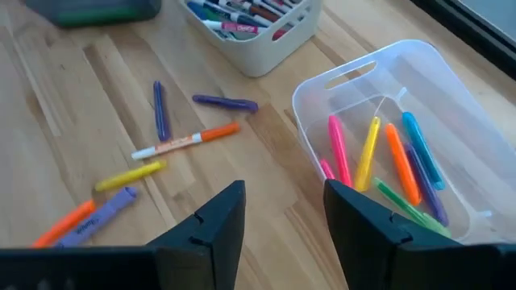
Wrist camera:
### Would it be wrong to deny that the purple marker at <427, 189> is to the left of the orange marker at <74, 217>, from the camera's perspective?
no

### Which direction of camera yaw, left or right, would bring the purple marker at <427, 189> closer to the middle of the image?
right

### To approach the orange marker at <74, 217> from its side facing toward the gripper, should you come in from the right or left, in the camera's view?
right

